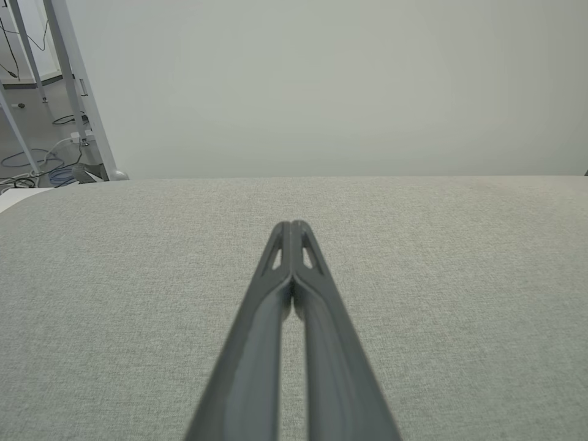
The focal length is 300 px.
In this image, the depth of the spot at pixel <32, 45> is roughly 197.2 centimeters.
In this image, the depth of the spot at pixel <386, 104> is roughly 61.5 centimeters.
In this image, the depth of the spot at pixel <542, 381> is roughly 22.0 centimeters.
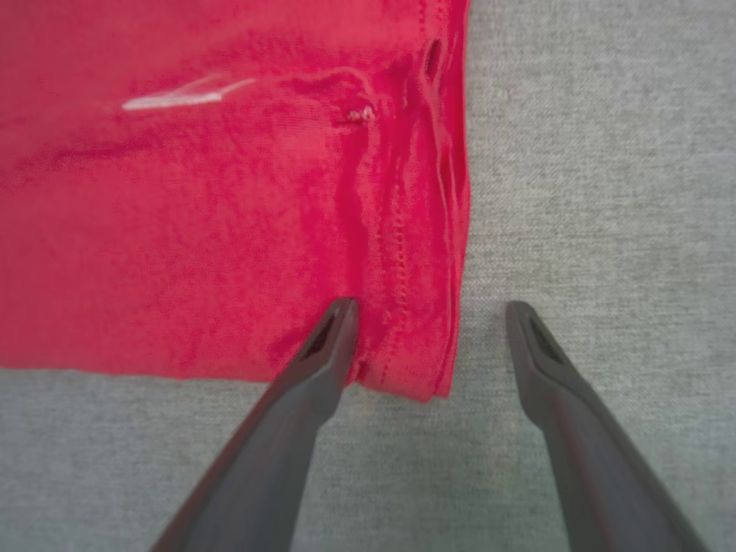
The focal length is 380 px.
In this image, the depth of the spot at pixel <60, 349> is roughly 12.0 centimeters.
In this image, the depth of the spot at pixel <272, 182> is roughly 10.7 centimeters.
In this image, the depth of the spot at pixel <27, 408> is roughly 12.8 centimeters.
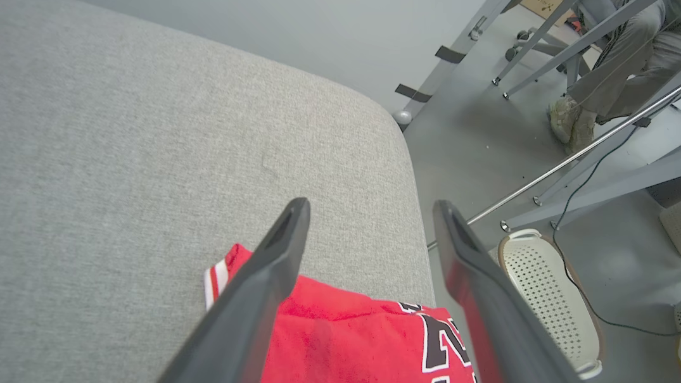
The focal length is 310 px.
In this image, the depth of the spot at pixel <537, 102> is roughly 153.7 centimeters.
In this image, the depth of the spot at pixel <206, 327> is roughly 6.7 centimeters.
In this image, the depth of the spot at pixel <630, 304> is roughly 106.1 centimeters.
